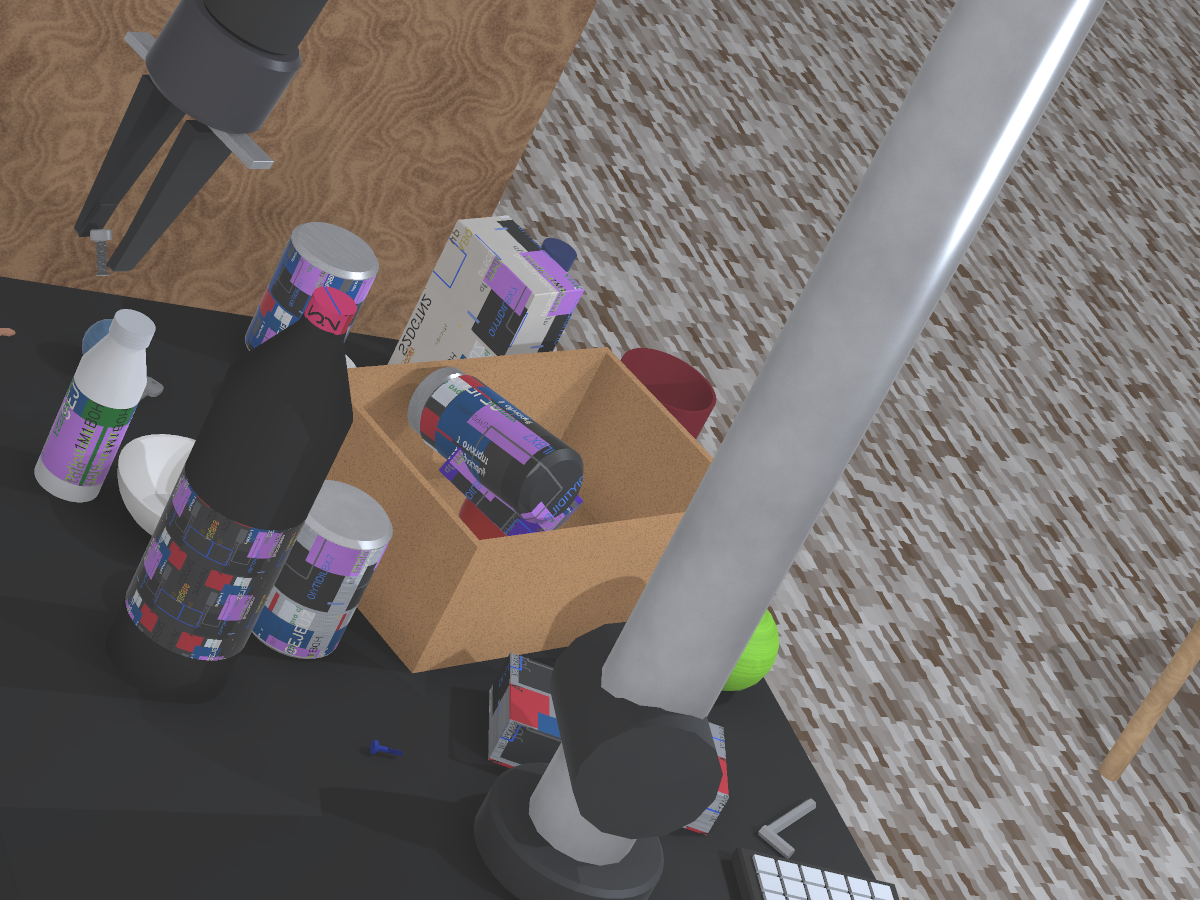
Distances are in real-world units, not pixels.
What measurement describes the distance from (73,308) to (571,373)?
0.393 m

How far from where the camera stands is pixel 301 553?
7.430ft

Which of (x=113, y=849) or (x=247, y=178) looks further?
(x=247, y=178)

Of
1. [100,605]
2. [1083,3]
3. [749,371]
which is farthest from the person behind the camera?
[749,371]

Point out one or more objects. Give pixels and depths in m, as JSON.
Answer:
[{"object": "bottle", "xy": [237, 508], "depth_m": 2.127}]

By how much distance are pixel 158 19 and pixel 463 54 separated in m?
0.287

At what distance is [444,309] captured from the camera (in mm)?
2609

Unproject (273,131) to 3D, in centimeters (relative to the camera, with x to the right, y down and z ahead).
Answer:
(-28.8, -28.1, 289.0)

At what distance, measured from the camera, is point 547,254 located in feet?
8.543

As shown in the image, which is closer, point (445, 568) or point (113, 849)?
point (113, 849)

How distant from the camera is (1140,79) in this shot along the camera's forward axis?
19.854ft

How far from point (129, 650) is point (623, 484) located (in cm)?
53.3

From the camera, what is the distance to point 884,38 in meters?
5.668

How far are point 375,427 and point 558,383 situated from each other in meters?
0.261

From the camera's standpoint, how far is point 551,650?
2.456 metres

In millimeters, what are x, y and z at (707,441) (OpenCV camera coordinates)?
(140, -11, 4265)

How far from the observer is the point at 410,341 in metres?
2.638

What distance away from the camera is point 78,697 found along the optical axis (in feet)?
7.129
